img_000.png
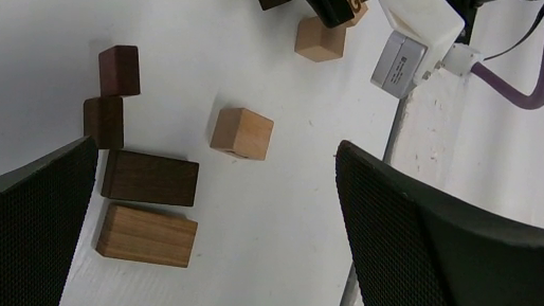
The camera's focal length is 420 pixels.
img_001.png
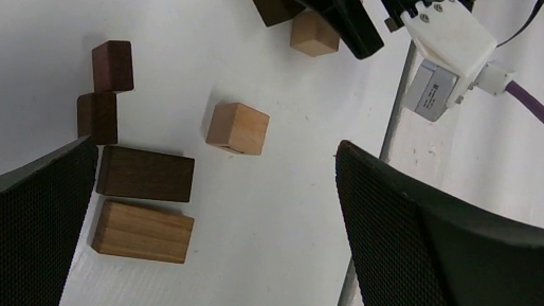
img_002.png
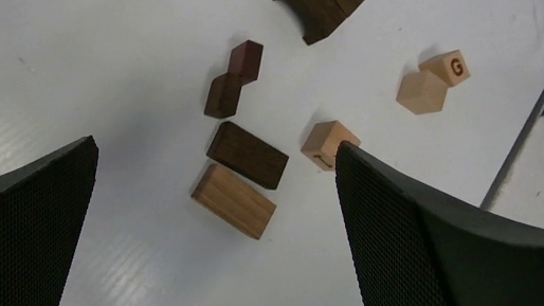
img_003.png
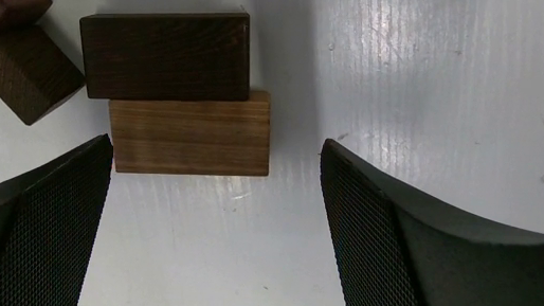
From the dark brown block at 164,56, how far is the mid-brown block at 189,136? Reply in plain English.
Between the dark brown block at 164,56 and the mid-brown block at 189,136, the distance is 3.0 cm.
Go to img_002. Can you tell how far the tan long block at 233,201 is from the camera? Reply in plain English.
The estimated depth of the tan long block at 233,201 from the camera is 30.2 cm.
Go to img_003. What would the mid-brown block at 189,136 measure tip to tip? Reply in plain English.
Judging from the image, the mid-brown block at 189,136 is about 5.8 cm long.
